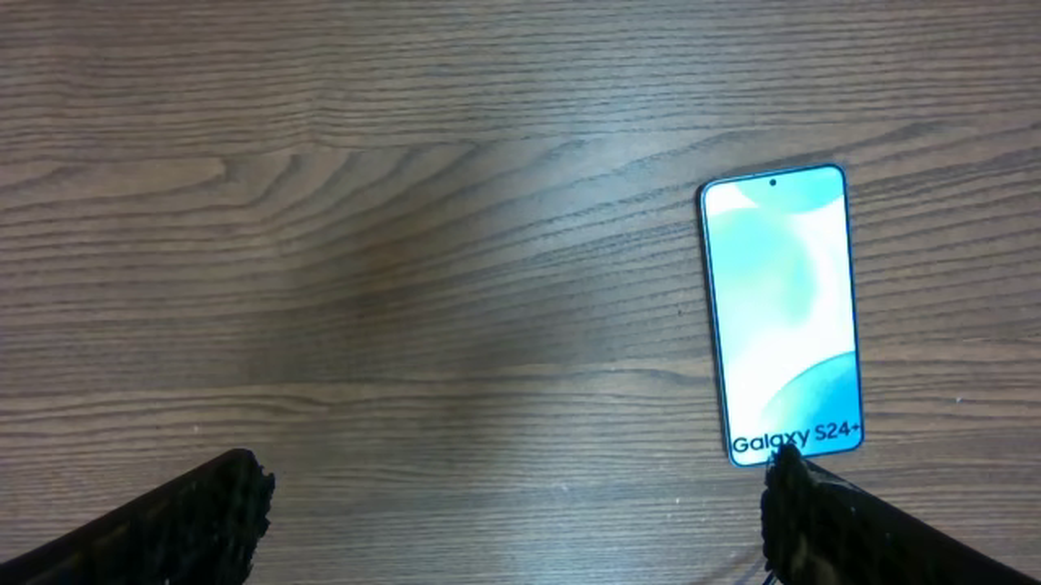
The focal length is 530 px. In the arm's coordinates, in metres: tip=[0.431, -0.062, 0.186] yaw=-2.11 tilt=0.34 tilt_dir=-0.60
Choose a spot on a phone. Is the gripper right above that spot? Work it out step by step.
Phone: at (775, 213)
Going straight down, the gripper lands at: (512, 315)
Gap right in the picture ~ 0.135 m
Gap up in the picture ~ 0.055 m
Picture right, in the arm's axes = (cos(yaw), sin(yaw)) = (cos(-2.11), sin(-2.11)) = (-0.513, -0.858)
Picture up, in the arm's axes = (-sin(yaw), cos(yaw)) = (0.858, -0.513)
Move = gap right * picture right + gap up * picture up = 0.135 * (-0.513, -0.858) + 0.055 * (0.858, -0.513) = (-0.022, -0.144) m
Target = tip + move = (0.431, -0.062) + (-0.022, -0.144) = (0.409, -0.206) m
Length of the move = sqrt((-0.022)**2 + (-0.144)**2) = 0.146 m
Lined up (within 0.02 m)? 0.146 >= 0.02, so no
